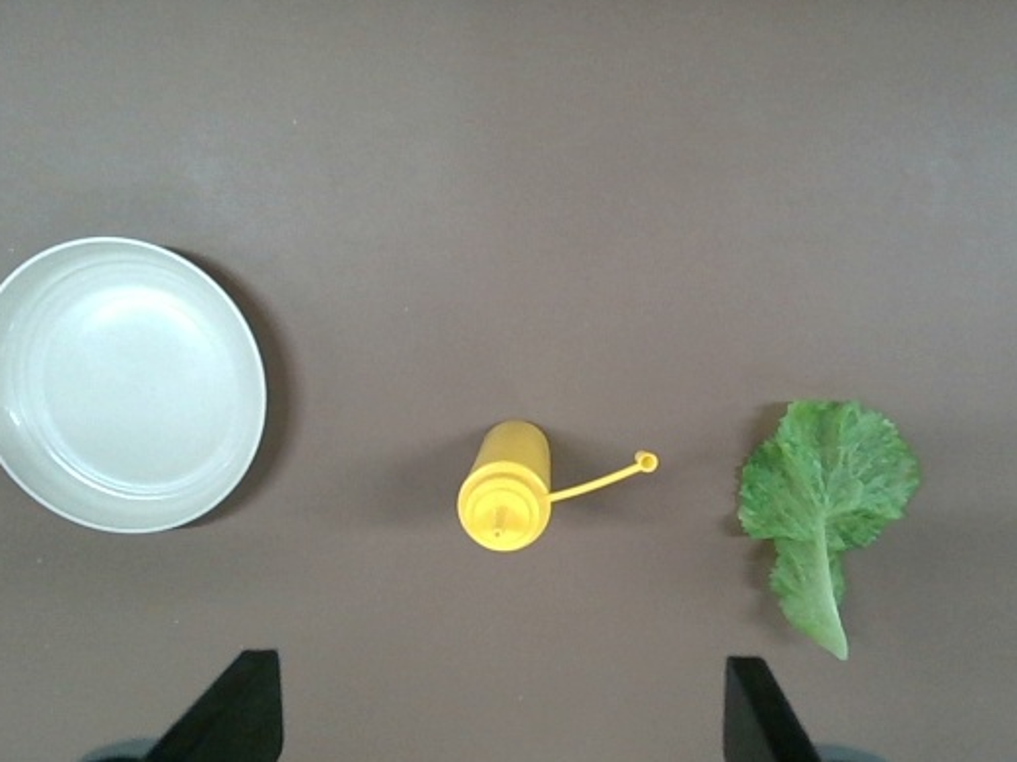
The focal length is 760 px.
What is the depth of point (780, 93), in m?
0.48
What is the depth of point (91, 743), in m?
0.57
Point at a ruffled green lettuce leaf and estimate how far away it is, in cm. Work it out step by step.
Position in the image: (823, 502)
Endpoints: (778, 601), (859, 404)
Size in pixels = √((859 − 778)² + (601 − 404)²) = 213 px
True size ≈ 14.6 cm
Distance from the camera = focal length × true size / size in pixels = 760 × 14.6 / 213 = 52.1 cm
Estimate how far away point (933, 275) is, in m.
0.50
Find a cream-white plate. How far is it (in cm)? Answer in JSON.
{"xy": [118, 384], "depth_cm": 51.9}
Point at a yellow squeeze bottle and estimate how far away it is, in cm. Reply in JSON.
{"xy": [502, 492], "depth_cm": 37.9}
